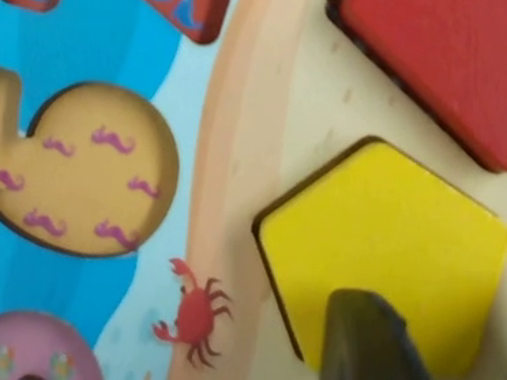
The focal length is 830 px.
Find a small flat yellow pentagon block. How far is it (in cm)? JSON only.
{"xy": [386, 256], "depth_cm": 12.7}
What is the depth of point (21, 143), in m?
0.14
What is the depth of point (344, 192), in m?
0.13
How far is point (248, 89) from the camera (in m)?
0.13
